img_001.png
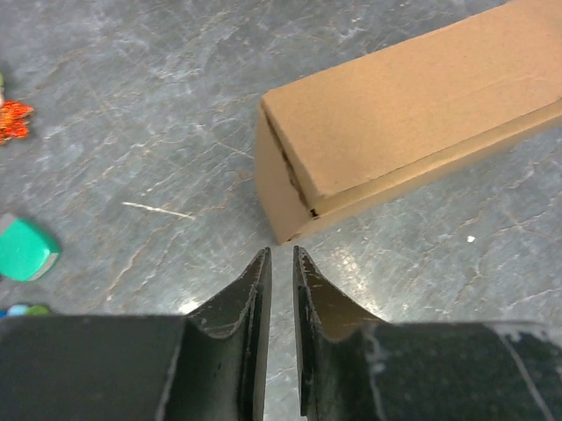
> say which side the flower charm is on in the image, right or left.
Left.
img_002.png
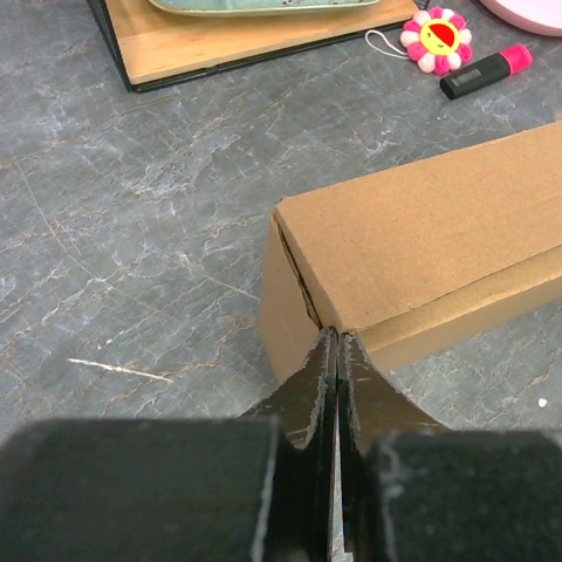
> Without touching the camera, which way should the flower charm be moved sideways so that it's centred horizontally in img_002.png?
Left.
